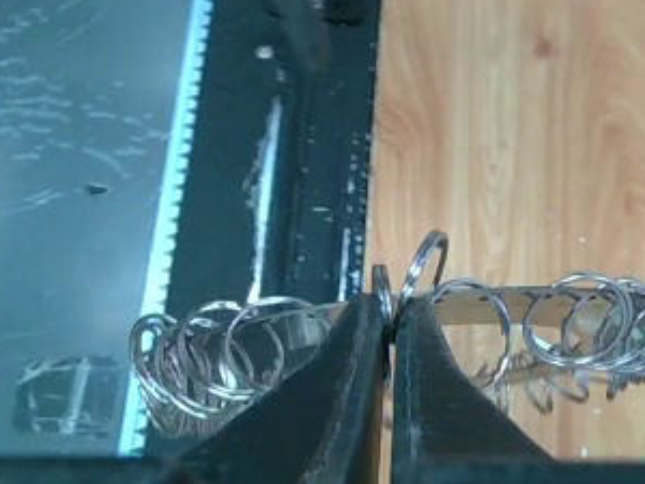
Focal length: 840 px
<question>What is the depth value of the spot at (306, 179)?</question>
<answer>About 54.8cm</answer>
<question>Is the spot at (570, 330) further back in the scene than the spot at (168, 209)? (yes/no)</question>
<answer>No</answer>
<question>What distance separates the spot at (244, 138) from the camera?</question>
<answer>About 55.6cm</answer>
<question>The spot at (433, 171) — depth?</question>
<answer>About 54.7cm</answer>
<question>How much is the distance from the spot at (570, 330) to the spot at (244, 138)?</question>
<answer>About 40.6cm</answer>
